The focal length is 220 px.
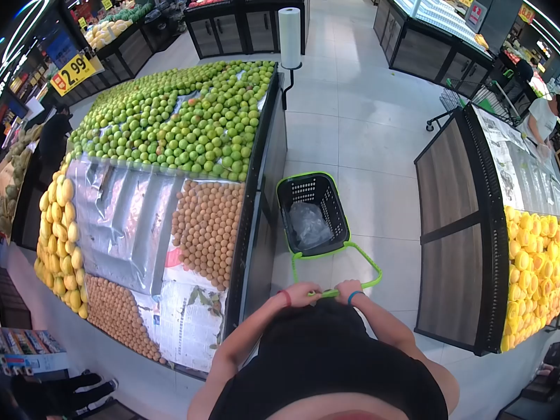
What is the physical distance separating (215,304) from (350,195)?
4.751ft

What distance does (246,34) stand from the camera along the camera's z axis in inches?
88.88

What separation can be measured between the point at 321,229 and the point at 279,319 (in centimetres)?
83.5

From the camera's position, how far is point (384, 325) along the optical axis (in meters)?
0.475

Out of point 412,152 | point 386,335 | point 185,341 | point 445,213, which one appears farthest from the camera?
point 412,152

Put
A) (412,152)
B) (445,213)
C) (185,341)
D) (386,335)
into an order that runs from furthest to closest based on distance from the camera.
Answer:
(412,152)
(445,213)
(185,341)
(386,335)

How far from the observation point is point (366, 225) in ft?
5.575

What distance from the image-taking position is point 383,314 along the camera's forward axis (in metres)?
0.512

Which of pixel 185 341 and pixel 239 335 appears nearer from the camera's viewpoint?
pixel 239 335

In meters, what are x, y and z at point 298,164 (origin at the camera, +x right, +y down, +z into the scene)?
(0.164, -0.403, 1.872)

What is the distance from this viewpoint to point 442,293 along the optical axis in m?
1.134

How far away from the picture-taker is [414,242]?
62.68 inches

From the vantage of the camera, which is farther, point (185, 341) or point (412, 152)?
point (412, 152)

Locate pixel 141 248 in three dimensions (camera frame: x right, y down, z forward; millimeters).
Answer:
(-502, 137, 657)

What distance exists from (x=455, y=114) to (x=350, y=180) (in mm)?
1101

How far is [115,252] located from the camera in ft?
2.062

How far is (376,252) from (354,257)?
0.214 metres

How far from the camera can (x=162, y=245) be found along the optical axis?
27.37 inches

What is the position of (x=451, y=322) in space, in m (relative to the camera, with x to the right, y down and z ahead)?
(1.143, 0.749, 0.955)

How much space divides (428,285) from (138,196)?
1952mm

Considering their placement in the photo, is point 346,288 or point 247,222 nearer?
point 346,288

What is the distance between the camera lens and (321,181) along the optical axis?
1462mm

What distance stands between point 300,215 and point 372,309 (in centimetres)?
102.2
